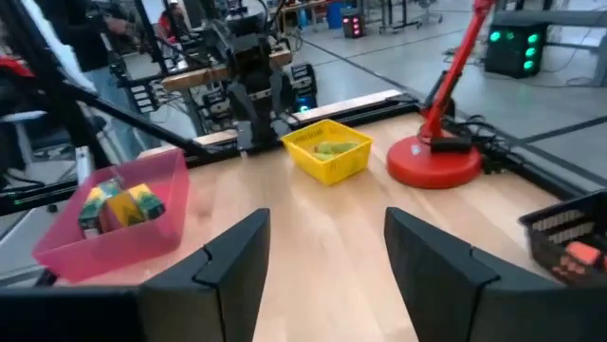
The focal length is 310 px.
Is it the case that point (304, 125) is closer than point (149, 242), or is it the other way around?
point (149, 242)

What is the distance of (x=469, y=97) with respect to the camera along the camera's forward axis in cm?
288.0

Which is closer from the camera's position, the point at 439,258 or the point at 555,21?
the point at 439,258

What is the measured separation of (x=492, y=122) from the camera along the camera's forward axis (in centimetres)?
240.1

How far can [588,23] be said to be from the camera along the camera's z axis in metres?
2.519

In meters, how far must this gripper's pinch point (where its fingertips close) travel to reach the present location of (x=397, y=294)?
0.262

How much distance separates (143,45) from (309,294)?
2.147 meters

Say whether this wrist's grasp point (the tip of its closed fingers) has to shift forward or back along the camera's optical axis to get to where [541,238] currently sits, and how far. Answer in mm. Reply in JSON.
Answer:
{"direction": "forward", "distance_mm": 190}

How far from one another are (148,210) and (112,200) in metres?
0.055

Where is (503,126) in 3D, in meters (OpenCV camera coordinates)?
(1.517, -0.319, 2.296)

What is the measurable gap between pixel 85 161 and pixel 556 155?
2.377 metres

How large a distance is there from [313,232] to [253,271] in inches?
14.14

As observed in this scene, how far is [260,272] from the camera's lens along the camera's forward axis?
8.9 cm

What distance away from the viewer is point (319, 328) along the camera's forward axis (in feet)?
1.017

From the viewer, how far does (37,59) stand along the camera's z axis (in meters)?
0.542

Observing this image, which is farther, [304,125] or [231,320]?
[304,125]

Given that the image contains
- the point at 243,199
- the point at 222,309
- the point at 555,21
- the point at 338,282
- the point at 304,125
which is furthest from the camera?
the point at 555,21

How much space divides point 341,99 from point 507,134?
5.389 feet

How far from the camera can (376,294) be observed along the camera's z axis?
0.330m

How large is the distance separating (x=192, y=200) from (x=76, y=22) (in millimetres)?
1769

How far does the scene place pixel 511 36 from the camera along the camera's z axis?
9.882 feet

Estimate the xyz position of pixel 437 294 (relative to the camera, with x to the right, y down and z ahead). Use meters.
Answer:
(0.033, 0.030, 0.073)

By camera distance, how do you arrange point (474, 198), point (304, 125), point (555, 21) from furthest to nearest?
point (555, 21) → point (304, 125) → point (474, 198)

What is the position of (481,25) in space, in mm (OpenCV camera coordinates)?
(288, -230, 488)

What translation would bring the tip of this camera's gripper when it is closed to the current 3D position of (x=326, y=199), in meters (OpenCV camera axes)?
(0.030, 0.029, 0.386)

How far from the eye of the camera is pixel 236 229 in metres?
0.086

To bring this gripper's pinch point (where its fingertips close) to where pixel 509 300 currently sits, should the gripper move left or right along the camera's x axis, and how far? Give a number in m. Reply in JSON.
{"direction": "right", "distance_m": 0.025}
